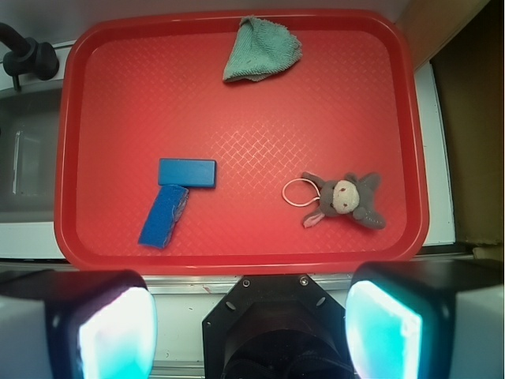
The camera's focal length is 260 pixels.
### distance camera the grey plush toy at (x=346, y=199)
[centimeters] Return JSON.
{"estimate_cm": 26.8}

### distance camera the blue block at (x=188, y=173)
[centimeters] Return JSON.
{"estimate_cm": 29.2}

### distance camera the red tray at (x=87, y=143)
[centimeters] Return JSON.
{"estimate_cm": 30.9}

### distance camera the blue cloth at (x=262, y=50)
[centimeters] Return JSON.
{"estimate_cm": 30.4}

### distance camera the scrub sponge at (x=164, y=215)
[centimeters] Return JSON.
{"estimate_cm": 28.2}

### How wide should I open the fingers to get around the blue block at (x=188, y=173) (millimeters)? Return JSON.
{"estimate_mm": 31}

